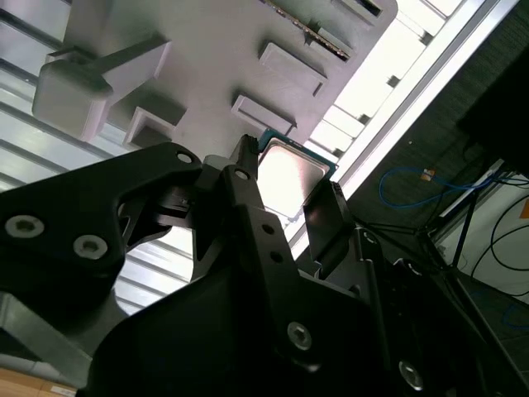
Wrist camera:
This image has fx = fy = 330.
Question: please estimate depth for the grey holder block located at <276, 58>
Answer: roughly 258 millimetres

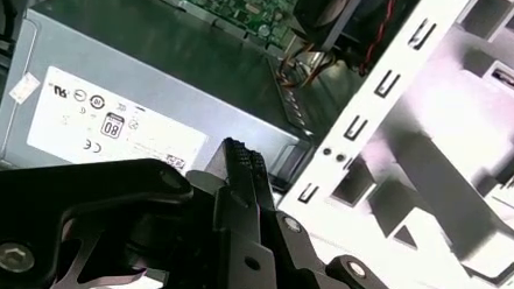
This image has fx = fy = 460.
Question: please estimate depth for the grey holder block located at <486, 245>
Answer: roughly 261 millimetres

